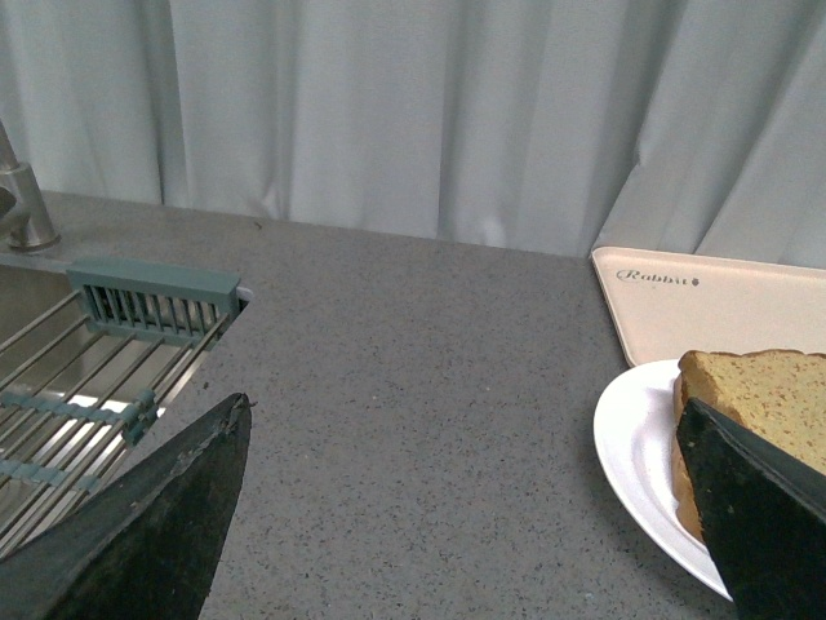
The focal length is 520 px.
How far must I translate sideways so my jaws align with the plate at column 633, row 446?
15.3 cm to the right.
Please tell me the depth of the plate at column 633, row 446 as seen from the camera.
37.8 cm.
Please report the up or down distance, in the wrist camera image, between the gripper's pointing line and the plate at column 633, row 446.
20.2 cm down.
